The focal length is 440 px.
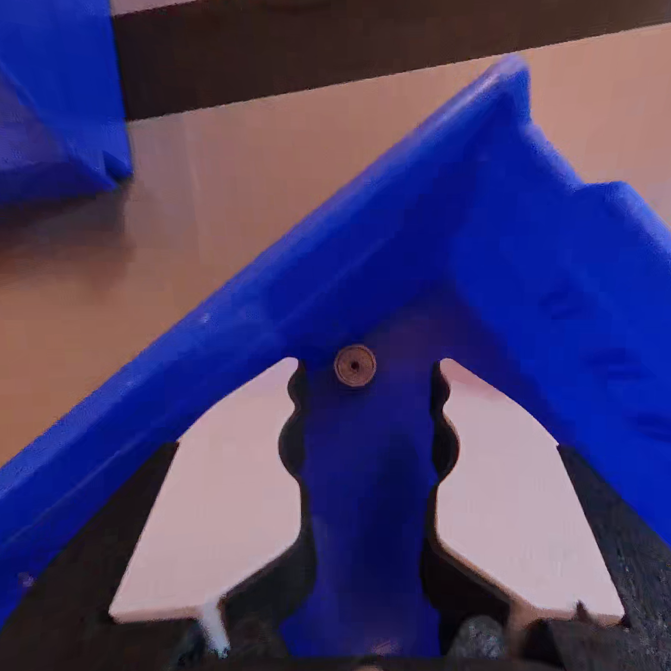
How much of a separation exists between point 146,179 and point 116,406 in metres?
0.15

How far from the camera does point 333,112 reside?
21.2 cm

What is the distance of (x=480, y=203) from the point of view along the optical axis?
5.24 inches

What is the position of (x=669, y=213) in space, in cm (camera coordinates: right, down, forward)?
(14.4, -5.1, 18.5)

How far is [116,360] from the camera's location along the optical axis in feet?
0.70

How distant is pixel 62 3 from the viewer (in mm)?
187

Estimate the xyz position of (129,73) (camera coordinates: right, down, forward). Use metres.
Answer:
(-0.092, -0.116, 0.227)

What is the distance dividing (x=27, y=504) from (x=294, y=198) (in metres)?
0.15

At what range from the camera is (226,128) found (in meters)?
0.22

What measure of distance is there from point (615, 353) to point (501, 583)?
0.09m

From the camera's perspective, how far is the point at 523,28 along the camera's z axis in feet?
0.67

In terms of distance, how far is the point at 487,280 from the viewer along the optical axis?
159 millimetres

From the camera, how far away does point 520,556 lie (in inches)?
2.50

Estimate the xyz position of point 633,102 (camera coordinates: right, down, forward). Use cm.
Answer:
(12.9, -9.8, 19.3)

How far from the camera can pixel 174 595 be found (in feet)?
0.20
